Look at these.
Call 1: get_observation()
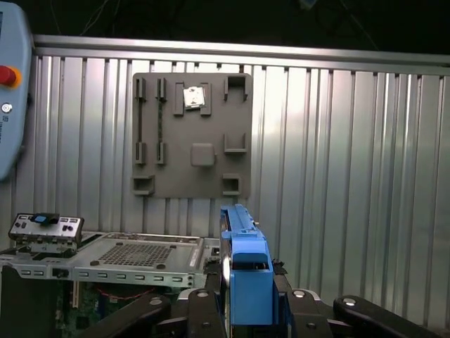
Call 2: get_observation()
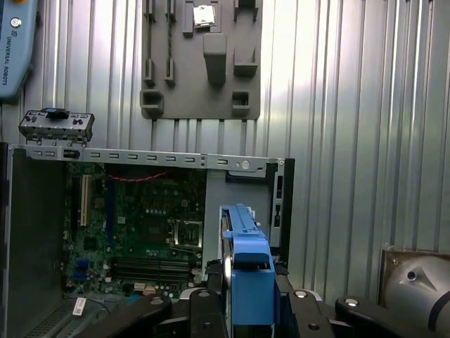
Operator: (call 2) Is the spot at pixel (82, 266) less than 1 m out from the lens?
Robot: Yes.
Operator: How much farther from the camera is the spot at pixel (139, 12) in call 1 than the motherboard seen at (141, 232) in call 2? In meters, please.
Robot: 0.803 m.
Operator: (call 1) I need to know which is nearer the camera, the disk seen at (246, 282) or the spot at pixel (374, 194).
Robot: The disk seen at (246, 282).
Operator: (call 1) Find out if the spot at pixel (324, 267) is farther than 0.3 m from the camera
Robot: Yes.
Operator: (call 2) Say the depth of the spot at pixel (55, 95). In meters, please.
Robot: 0.492 m.
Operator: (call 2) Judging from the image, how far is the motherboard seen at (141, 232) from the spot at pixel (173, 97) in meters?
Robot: 0.239 m.
